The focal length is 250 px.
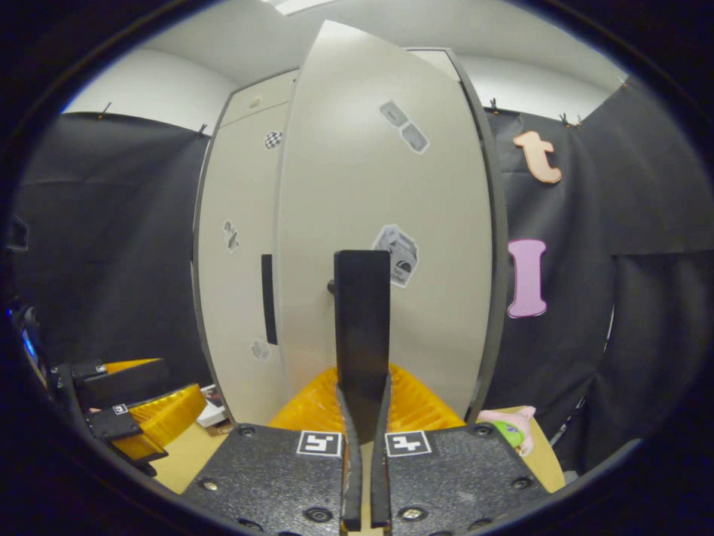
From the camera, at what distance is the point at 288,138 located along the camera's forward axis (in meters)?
0.15

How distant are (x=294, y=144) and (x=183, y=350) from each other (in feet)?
2.39

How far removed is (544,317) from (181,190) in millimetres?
1063

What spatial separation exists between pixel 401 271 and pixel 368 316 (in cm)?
4.8

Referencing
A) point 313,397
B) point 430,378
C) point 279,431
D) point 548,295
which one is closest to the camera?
point 279,431

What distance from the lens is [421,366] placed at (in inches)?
5.64

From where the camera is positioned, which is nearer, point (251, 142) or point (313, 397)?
point (313, 397)

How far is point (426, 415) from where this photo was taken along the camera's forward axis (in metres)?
0.08

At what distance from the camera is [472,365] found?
141mm

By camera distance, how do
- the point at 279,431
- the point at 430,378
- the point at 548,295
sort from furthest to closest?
the point at 548,295 → the point at 430,378 → the point at 279,431

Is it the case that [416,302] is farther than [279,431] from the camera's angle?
Yes

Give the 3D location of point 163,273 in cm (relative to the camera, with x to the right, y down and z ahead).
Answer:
(-54.1, 1.3, 51.5)

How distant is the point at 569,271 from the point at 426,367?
620 mm

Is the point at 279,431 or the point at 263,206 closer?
the point at 279,431

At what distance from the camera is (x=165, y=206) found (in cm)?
49.0

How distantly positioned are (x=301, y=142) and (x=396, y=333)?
0.16 metres

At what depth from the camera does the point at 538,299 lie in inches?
19.17

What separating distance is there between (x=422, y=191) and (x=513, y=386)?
0.71 m

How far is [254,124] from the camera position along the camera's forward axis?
154 millimetres

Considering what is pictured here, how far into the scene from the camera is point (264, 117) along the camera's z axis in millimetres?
152

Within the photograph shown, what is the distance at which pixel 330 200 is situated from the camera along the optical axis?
0.15m

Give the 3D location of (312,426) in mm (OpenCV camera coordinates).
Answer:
(-18, 71, 76)

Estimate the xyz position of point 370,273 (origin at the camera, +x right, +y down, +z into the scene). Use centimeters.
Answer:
(0.6, 0.3, 10.7)
